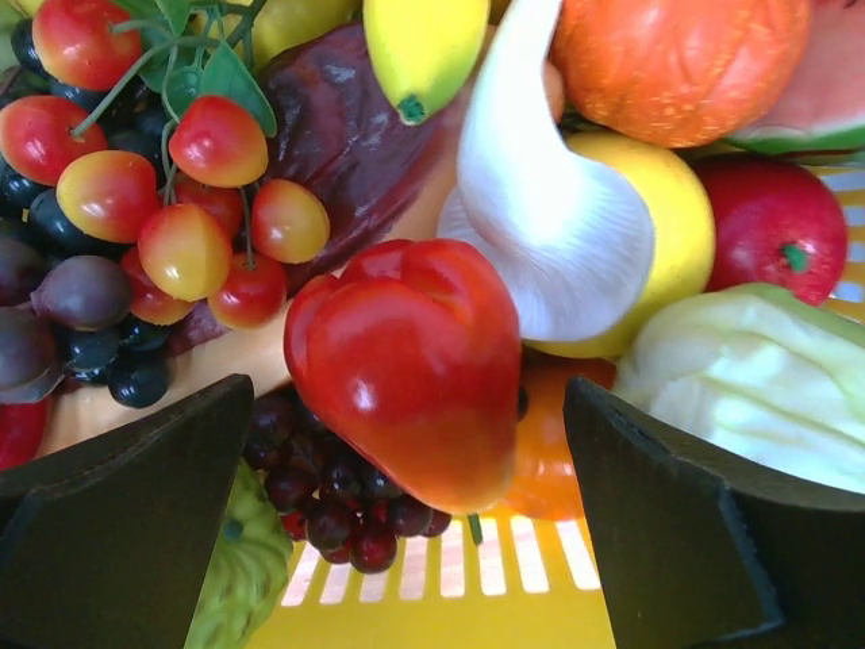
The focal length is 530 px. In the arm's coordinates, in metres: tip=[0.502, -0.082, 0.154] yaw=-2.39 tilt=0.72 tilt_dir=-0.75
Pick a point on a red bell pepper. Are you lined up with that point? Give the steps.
Red bell pepper: at (403, 348)
Going straight down, the gripper lands at: (405, 390)
Offset right in the picture ≈ 0.003 m
Offset up in the picture ≈ 0.018 m
Picture right, in the arm's axes = (cos(yaw), sin(yaw)) = (cos(-2.39), sin(-2.39)) = (-0.731, -0.683)
Picture up, in the arm's axes = (-sin(yaw), cos(yaw)) = (0.683, -0.731)
Move = offset right · picture right + offset up · picture up = 0.003 · (-0.731, -0.683) + 0.018 · (0.683, -0.731) = (0.010, -0.015) m
New position = tip + move = (0.502, -0.082) + (0.010, -0.015) = (0.512, -0.097) m
Length of the move = √(0.010² + (-0.015)²) = 0.018 m
Lined up (within 0.02 m)? 0.018 < 0.02, so yes
